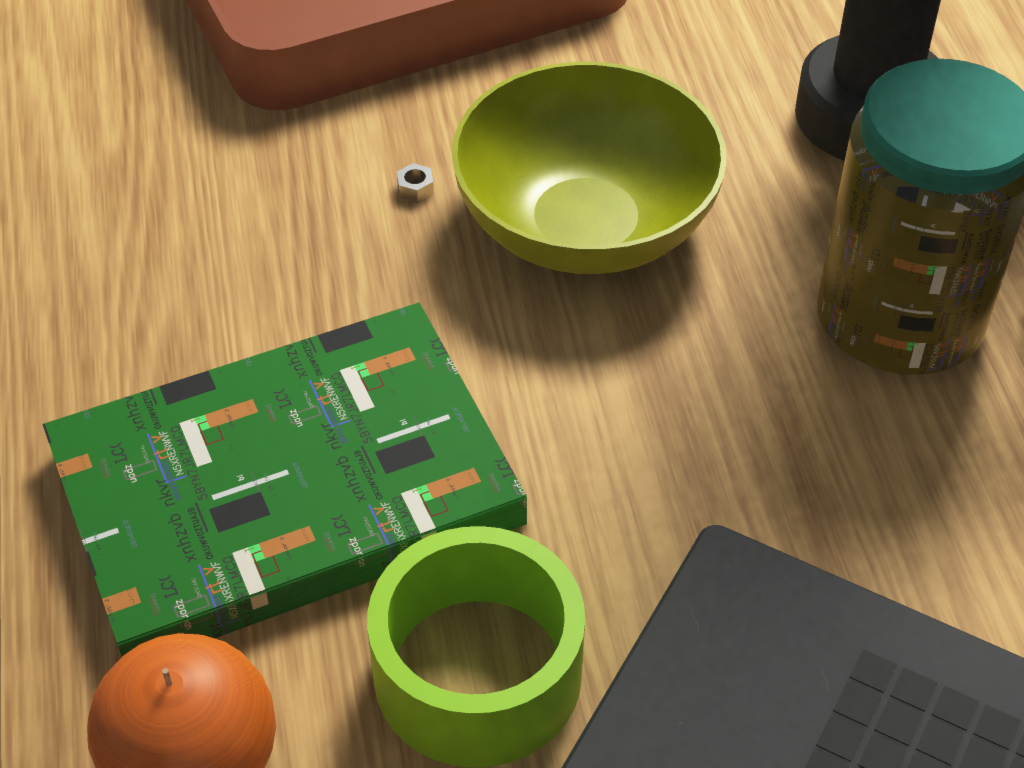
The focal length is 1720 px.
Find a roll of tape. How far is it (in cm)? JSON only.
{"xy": [476, 578], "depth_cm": 78.3}
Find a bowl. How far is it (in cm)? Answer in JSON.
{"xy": [588, 165], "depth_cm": 97.8}
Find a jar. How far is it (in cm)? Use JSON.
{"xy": [925, 216], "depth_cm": 79.4}
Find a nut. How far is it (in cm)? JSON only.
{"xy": [412, 177], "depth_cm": 97.4}
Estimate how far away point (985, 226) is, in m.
0.800
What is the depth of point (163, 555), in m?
0.788
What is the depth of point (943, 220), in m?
0.794
